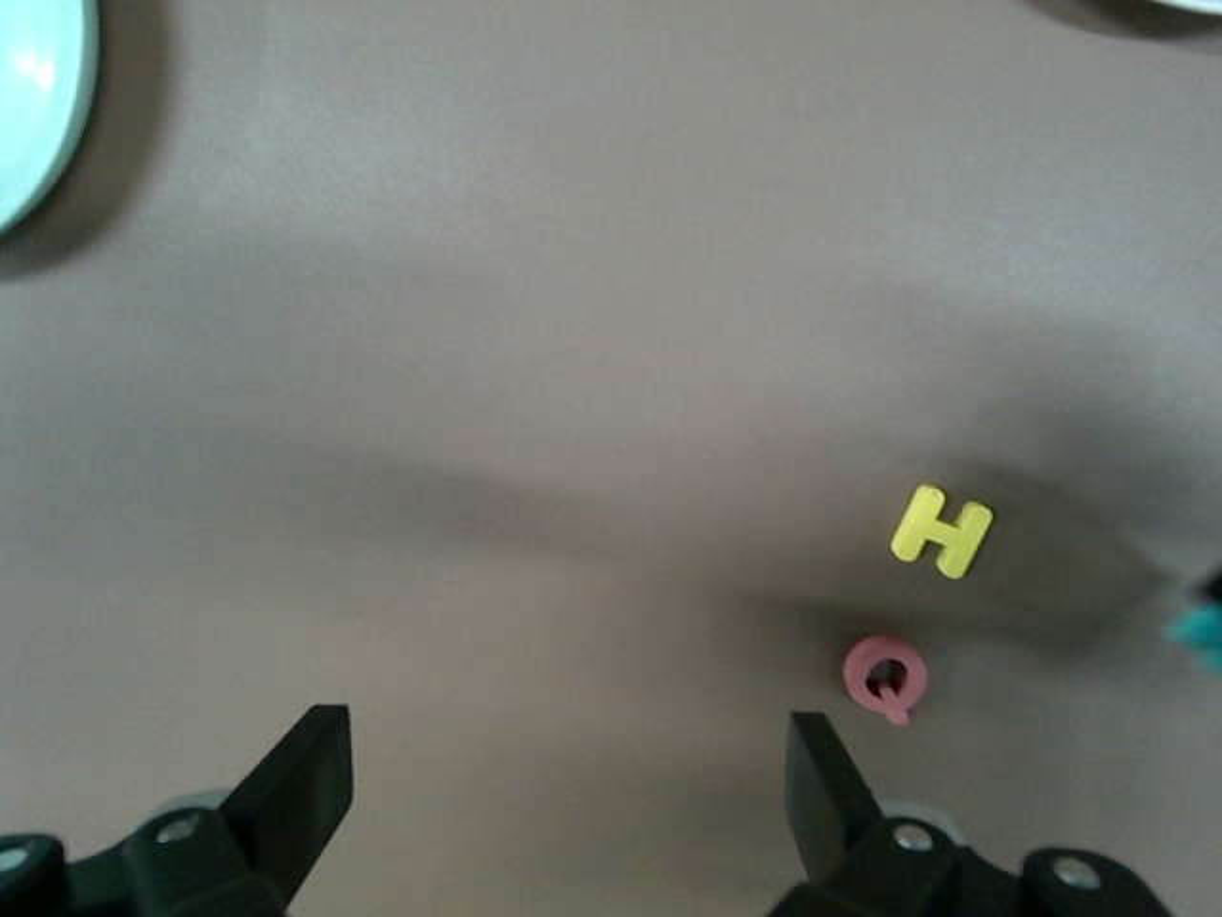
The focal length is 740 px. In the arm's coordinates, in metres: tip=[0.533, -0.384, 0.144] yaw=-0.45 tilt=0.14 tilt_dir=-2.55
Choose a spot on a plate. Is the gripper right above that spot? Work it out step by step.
Plate: at (48, 37)
Spot straight below the gripper: (618, 537)
Gap right in the picture ≈ -0.208 m
Gap up in the picture ≈ 0.198 m
Picture right, in the arm's axes = (cos(yaw), sin(yaw)) = (cos(-0.45), sin(-0.45)) = (0.900, -0.435)
Picture up, in the arm's axes = (-sin(yaw), cos(yaw)) = (0.435, 0.900)
Move = gap right × picture right + gap up × picture up = -0.208 × (0.900, -0.435) + 0.198 × (0.435, 0.900) = (-0.101, 0.269) m
New position = tip + move = (0.533, -0.384) + (-0.101, 0.269) = (0.432, -0.115) m
Length of the move = √((-0.101)² + 0.269²) = 0.287 m
Lined up (within 0.02 m)? 0.287 ≥ 0.02, so no
